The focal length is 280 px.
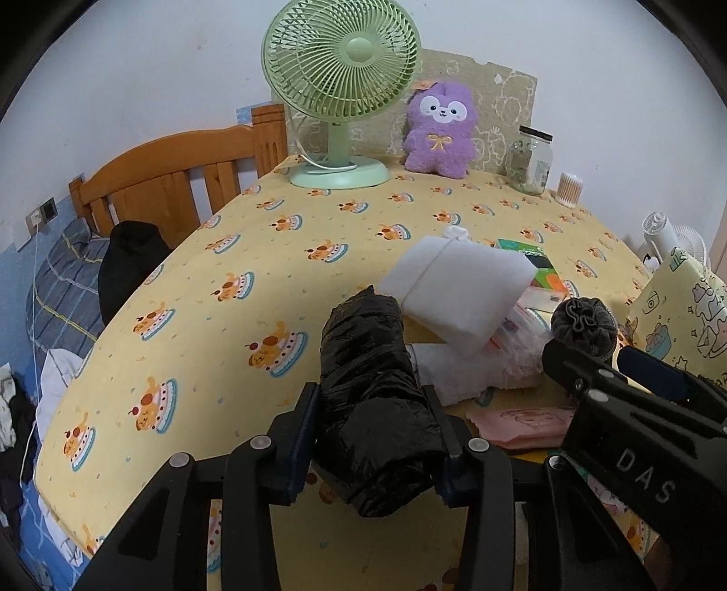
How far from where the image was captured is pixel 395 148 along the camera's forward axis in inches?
21.29

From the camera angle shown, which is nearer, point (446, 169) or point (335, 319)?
point (335, 319)

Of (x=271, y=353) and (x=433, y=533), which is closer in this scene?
(x=433, y=533)

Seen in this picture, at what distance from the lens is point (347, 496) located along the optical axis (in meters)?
0.07

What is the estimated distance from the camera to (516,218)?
0.34 metres

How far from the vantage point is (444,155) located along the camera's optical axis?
1.442 ft

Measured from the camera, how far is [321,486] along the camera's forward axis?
0.11 metres

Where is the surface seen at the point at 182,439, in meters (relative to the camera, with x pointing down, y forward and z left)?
(0.065, 0.115, 0.098)

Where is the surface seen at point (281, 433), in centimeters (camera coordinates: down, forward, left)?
(3.5, 7.8, 2.6)

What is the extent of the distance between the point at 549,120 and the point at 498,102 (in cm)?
13.5

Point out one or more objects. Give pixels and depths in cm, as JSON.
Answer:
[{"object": "wooden bed headboard", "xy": [173, 182], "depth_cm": 57.0}, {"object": "black plastic bag roll", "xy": [368, 387], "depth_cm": 10.1}, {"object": "yellow tablecloth", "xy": [205, 318], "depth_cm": 18.2}]

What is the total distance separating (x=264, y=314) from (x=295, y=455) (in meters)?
0.14

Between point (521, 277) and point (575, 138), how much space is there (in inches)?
26.13

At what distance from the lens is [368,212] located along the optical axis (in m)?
0.32

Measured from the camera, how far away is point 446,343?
0.14 meters

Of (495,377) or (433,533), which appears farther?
(495,377)

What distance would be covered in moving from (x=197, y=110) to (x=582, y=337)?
2.697 feet

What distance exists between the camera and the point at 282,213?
314 millimetres
